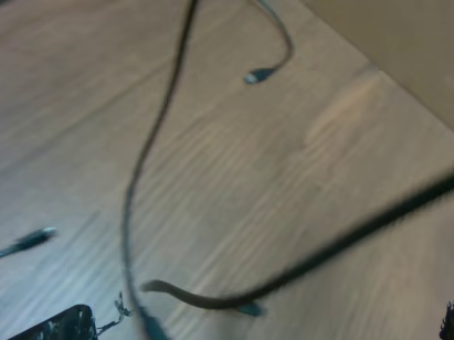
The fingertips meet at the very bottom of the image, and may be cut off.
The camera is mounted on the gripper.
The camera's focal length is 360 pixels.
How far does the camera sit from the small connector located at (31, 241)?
12.9 inches

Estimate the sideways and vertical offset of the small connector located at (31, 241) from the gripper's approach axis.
8.8 inches to the left / 4.2 inches down

